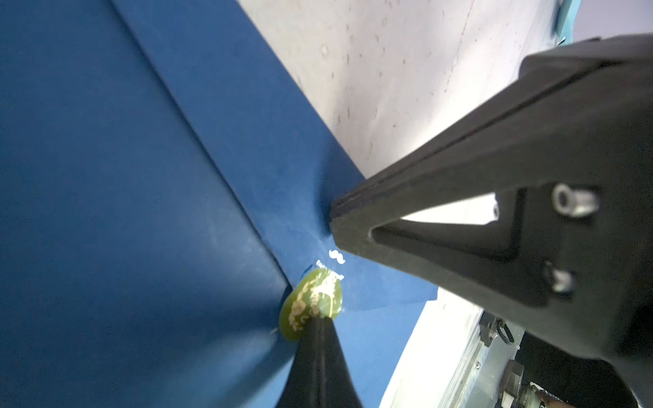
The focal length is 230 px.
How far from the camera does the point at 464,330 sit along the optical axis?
266 millimetres

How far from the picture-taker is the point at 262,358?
3.40 inches

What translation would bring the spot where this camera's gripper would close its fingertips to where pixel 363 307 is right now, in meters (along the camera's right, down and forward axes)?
(0.022, 0.002, 0.026)

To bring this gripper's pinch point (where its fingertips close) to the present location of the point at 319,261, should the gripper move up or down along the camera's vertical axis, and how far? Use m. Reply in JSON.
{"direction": "up", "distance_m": 0.027}

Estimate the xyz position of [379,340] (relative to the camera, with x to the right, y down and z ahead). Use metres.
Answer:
(0.035, 0.079, 0.138)

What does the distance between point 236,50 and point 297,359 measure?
0.086 m

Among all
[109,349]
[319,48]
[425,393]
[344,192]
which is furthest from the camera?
[425,393]

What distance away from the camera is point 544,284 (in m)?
0.063

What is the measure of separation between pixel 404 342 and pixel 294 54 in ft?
0.581

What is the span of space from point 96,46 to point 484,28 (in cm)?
19.9

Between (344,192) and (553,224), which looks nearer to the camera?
(553,224)

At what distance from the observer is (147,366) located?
0.062m

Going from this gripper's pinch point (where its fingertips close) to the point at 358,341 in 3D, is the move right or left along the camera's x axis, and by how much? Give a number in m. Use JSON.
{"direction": "right", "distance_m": 0.020}

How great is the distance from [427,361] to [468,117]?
214 millimetres

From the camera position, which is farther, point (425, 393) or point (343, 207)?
point (425, 393)

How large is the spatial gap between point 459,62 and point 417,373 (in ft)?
0.732

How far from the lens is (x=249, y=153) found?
0.223 ft

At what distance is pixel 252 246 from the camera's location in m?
0.075

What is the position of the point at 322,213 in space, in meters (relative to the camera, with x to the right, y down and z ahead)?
(0.000, 0.005, 0.091)

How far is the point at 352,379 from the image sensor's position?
0.421 feet

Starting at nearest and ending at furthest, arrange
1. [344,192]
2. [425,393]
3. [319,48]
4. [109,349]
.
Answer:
[109,349]
[319,48]
[344,192]
[425,393]

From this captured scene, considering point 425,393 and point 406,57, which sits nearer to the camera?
point 406,57

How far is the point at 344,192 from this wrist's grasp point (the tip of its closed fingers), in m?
0.055

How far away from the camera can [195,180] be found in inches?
2.39

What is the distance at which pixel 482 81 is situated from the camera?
0.164 meters

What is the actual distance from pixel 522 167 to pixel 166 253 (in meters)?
0.087

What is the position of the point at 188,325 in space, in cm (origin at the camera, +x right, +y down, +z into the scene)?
(-3.9, 3.4, 6.7)
